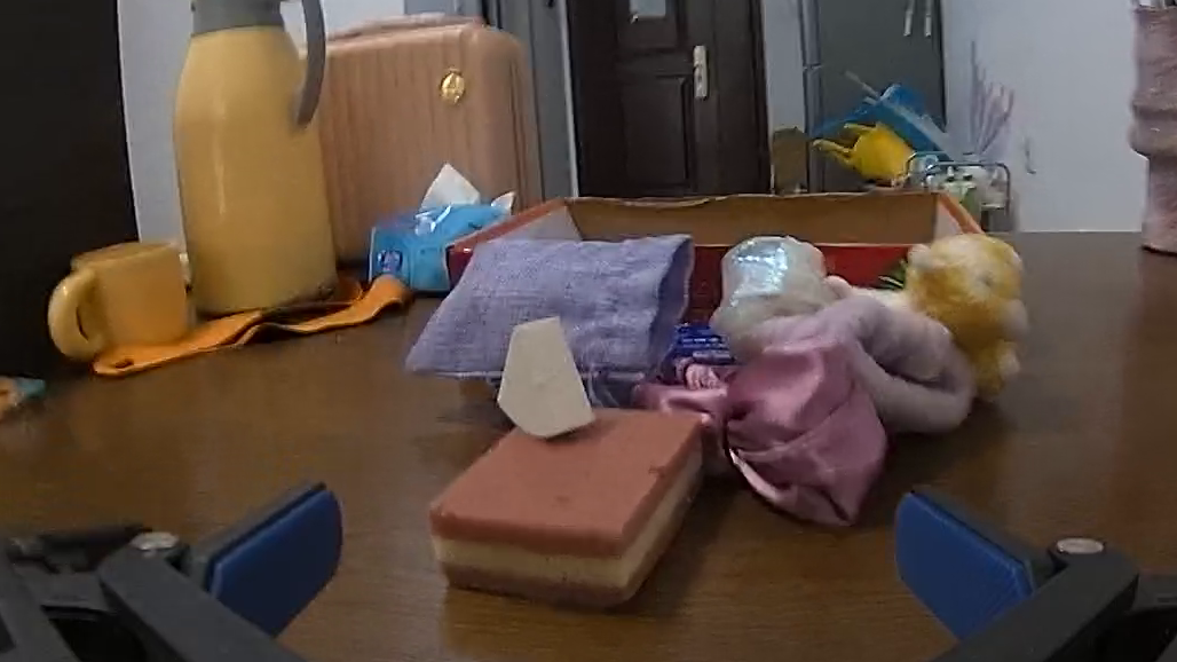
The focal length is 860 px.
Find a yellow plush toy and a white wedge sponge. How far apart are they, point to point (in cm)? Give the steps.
Yellow plush toy: at (971, 294), depth: about 34.7 cm
White wedge sponge: at (545, 378), depth: about 32.1 cm
Difference in the image plane: about 18.2 cm
Depth difference = 34.7 - 32.1 = 2.6 cm
Distance = sqrt(difference in the image plane^2 + depth difference^2) = sqrt(18.2^2 + 2.6^2) = 18.4 cm
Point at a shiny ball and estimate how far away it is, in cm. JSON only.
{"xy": [766, 273], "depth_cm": 39.5}
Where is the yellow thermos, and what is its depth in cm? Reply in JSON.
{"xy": [252, 152], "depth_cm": 66.5}
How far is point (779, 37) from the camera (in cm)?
475.5
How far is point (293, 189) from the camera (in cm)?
69.4
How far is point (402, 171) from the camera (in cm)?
81.2
